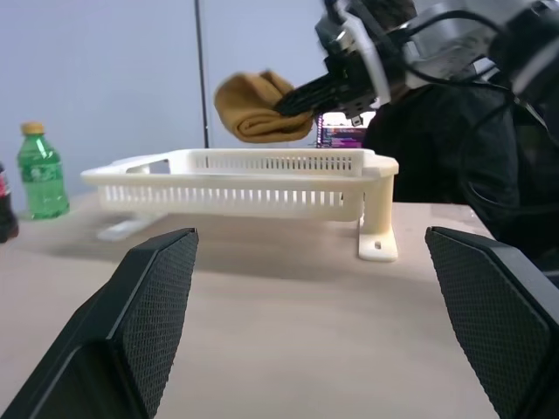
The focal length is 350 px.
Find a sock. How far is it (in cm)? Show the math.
Location: (258, 107)
Edges: (261, 72), (266, 143)
Span in pixels = sqrt((266 - 261)^2 + (143 - 72)^2) = 71 px
Physical span ≈ 7.2 cm
Depth = focal length * physical span / span in pixels = 350 * 7.2 / 71 = 35.5 cm
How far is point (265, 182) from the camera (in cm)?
33.3
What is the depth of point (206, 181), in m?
0.347
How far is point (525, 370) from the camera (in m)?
0.062
